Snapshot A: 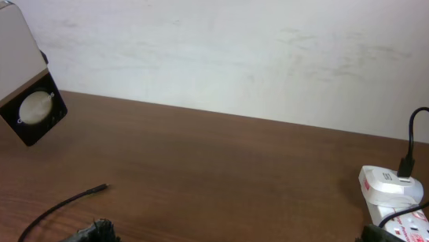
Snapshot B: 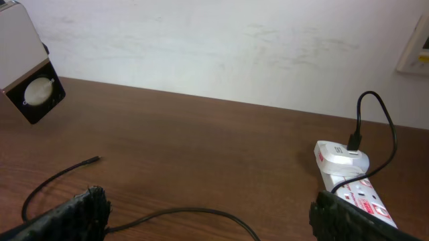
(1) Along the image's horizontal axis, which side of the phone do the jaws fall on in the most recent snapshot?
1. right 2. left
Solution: 1
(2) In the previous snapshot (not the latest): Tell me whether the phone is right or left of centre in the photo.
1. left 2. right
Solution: 1
